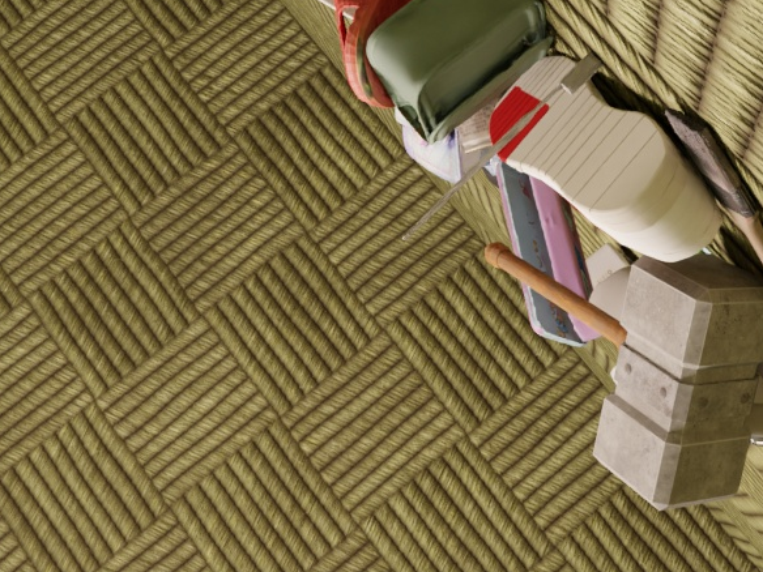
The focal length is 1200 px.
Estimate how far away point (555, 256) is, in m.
1.169
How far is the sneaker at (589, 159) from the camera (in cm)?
85.8
